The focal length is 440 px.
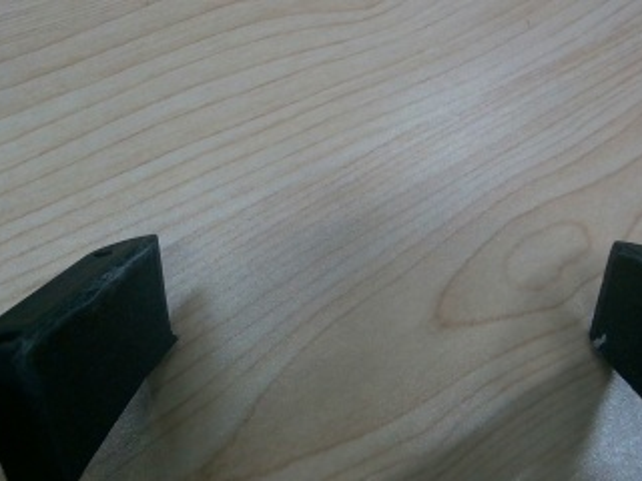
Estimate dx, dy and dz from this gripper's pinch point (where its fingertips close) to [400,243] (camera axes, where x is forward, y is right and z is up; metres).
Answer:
(0.015, 0.009, 0.007)

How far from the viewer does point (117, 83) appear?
0.492 feet

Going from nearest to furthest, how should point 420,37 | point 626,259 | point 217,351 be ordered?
1. point 626,259
2. point 217,351
3. point 420,37

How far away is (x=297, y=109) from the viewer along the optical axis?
0.478 feet

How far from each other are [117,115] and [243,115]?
4.1cm

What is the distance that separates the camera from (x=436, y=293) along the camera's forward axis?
4.83 inches

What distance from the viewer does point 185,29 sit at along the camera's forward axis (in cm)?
15.9

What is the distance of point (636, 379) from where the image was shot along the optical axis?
0.269 feet

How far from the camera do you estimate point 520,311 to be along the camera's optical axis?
121mm

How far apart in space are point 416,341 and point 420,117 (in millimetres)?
74

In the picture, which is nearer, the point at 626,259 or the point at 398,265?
the point at 626,259

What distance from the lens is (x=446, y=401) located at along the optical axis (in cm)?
11.2

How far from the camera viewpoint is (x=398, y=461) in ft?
0.352

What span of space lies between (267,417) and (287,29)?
0.132 metres

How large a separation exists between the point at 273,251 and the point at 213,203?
0.024 metres

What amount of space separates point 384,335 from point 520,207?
0.059 m

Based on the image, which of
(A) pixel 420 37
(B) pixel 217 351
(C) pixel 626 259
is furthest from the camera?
(A) pixel 420 37

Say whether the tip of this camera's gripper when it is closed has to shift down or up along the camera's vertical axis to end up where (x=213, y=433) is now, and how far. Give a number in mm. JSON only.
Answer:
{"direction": "down", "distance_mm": 41}

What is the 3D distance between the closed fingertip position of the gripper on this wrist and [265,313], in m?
0.033

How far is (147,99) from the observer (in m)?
0.148

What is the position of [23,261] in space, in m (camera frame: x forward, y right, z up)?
(0.126, -0.084, -0.006)

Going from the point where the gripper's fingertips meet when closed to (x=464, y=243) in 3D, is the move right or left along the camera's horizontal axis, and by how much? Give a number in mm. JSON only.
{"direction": "right", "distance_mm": 28}

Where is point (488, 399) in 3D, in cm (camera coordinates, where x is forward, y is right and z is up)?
(11.2, 4.4, -4.2)

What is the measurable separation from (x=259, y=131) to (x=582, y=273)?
10.9cm

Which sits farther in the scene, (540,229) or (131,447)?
(540,229)

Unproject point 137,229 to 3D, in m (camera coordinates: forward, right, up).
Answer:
(0.130, -0.054, 0.003)
